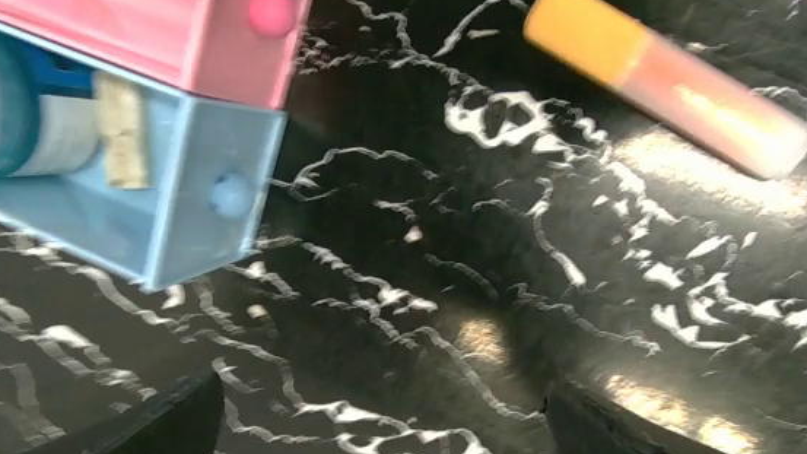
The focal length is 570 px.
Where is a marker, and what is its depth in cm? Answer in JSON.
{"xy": [575, 27], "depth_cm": 21.7}
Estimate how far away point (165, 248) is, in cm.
21.4
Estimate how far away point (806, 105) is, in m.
0.221
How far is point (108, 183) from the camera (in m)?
0.276
